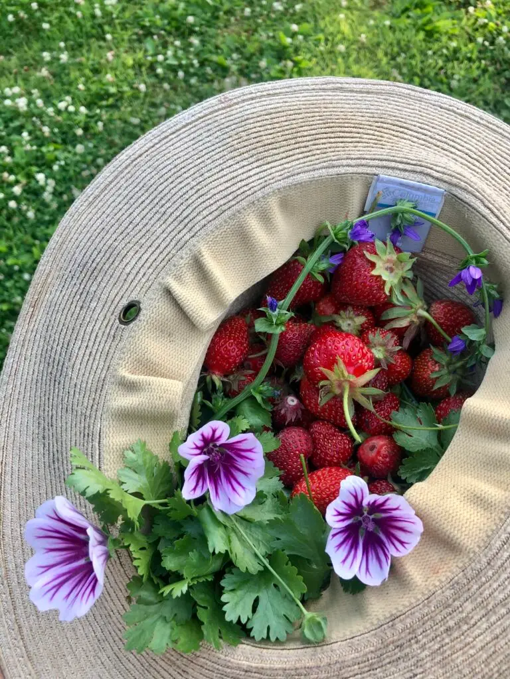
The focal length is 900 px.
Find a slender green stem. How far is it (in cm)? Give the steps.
Pixel: (267, 564)
Endpoints: (230, 516), (307, 613)
Size in pixels = √((307 − 230)² + (613 − 516)²) = 124 px
Real size ≈ 5.3 cm
Depth = focal length × real size / size in pixels = 900 × 5.3 / 124 = 38.5 cm
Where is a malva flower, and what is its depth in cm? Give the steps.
Pixel: (65, 559)
Endpoints: (58, 496), (71, 619)
Size in pixels = √((71 − 58)² + (619 − 496)²) = 124 px
Real size ≈ 4.9 cm
Depth = focal length × real size / size in pixels = 900 × 4.9 / 124 = 35.6 cm
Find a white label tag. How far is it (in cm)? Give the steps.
Pixel: (408, 193)
Endpoints: (370, 189), (429, 222)
Size in pixels = √((429 − 370)² + (222 − 189)²) = 68 px
Real size ≈ 3.4 cm
Depth = focal length × real size / size in pixels = 900 × 3.4 / 68 = 45.0 cm
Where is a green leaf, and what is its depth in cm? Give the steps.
Pixel: (266, 598)
Endpoints: (225, 613), (304, 585)
Size in pixels = √((304 − 225)² + (613 − 585)²) = 84 px
Real size ≈ 3.6 cm
Depth = focal length × real size / size in pixels = 900 × 3.6 / 84 = 38.6 cm
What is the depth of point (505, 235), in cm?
43.0
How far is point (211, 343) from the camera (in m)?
0.456
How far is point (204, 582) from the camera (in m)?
0.399
